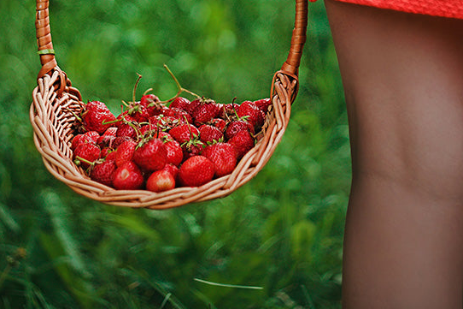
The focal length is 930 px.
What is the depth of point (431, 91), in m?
0.71
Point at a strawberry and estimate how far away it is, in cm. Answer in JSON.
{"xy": [221, 157], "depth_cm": 83.8}
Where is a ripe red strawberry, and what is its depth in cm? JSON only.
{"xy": [196, 171], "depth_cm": 82.7}
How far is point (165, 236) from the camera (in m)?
1.17
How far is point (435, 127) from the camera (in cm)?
71.8
